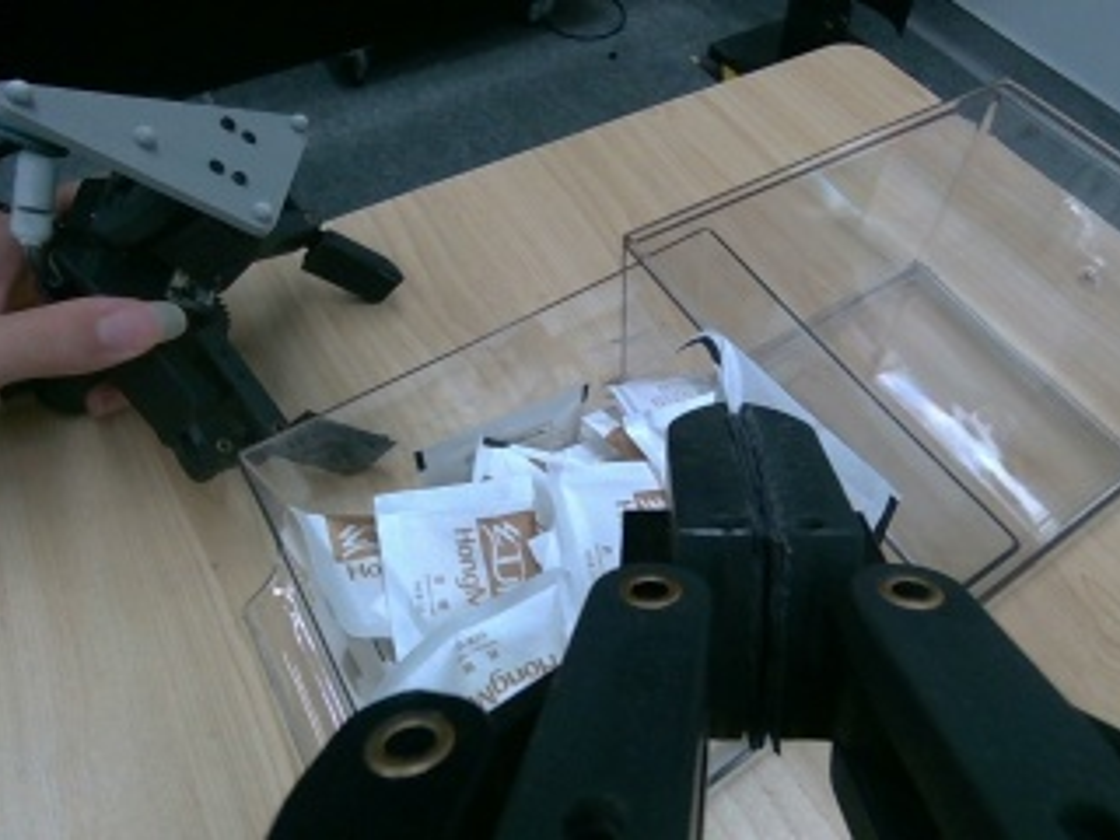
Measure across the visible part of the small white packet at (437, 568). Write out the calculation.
Real span ≈ 4.2 cm
Endpoints: (387, 576), (529, 556)
Span in pixels = sqrt((529 - 387)^2 + (576 - 556)^2) = 143 px
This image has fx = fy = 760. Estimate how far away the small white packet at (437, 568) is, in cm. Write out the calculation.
Depth = focal length * real span / span in pixels = 760 * 4.2 / 143 = 22.3 cm
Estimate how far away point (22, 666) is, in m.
0.27
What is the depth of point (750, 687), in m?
0.08
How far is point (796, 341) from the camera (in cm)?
23.9
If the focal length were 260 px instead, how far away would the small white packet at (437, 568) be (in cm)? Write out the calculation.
Depth = focal length * real span / span in pixels = 260 * 4.2 / 143 = 7.6 cm
